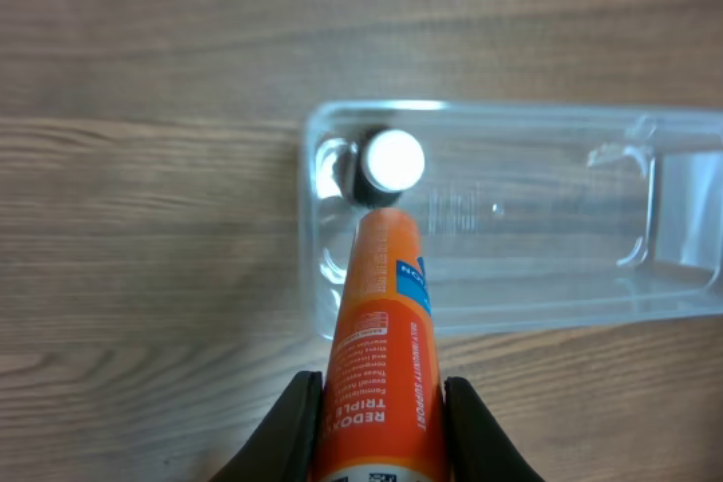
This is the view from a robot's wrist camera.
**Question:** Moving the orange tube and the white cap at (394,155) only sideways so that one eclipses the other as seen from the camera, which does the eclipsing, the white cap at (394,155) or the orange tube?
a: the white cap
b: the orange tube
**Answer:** b

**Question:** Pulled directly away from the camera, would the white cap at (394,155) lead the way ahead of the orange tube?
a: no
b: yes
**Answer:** b

